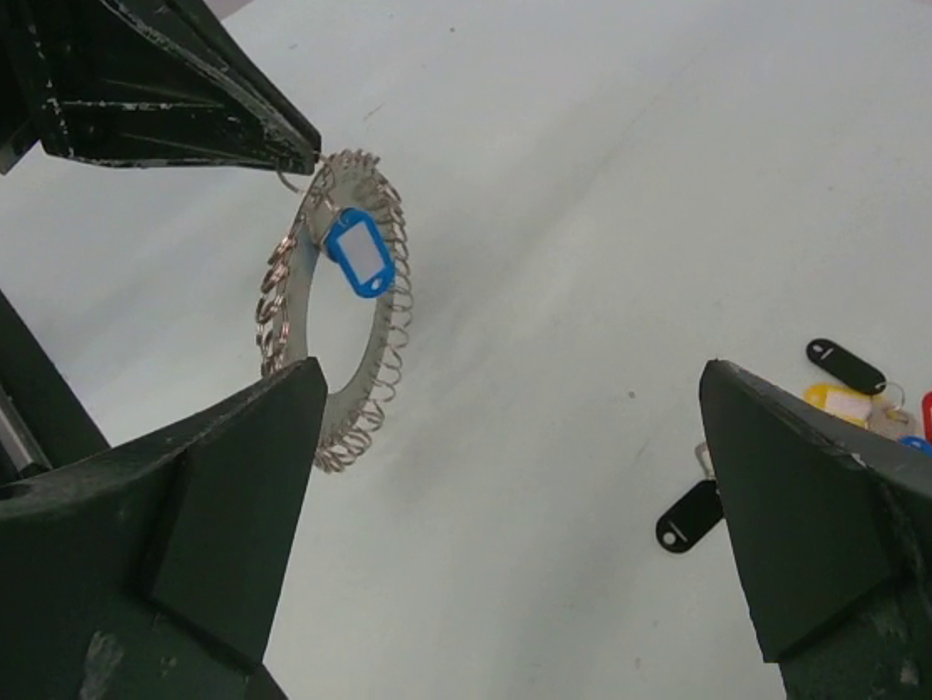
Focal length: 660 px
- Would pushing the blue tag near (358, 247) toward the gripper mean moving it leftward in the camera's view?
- no
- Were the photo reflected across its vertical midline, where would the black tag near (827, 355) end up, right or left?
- left
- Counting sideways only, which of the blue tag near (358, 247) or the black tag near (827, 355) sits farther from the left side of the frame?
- the black tag
